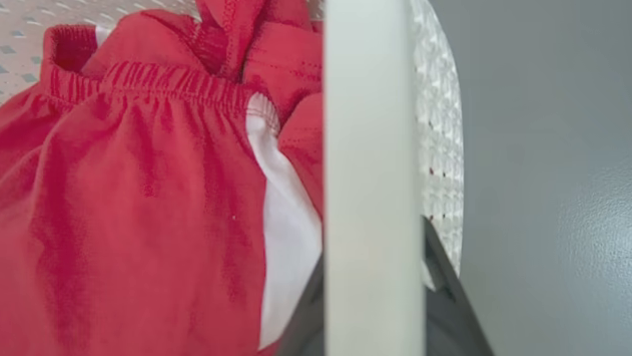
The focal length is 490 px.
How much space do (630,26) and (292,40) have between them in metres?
0.134

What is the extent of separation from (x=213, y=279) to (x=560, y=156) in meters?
0.142

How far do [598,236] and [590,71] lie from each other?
0.067 metres

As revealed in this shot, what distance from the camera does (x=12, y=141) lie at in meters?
0.236

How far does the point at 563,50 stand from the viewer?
19.3 cm

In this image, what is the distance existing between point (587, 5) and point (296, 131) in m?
0.129

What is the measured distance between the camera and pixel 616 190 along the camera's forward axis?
18.5 centimetres

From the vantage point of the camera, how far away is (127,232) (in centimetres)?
16.9

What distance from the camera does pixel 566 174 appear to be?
192mm

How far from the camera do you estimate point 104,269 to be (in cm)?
16.8

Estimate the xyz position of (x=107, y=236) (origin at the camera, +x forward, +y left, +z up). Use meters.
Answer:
(0.170, 0.069, -0.020)

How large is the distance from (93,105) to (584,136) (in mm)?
187

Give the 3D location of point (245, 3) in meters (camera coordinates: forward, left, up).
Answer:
(0.178, 0.024, 0.061)

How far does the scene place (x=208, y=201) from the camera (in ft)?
0.552

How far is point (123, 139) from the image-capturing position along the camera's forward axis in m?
0.174

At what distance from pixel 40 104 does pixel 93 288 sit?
0.336 feet

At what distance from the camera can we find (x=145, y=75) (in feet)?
0.601

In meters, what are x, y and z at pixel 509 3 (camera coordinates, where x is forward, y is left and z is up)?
(0.201, -0.081, 0.073)
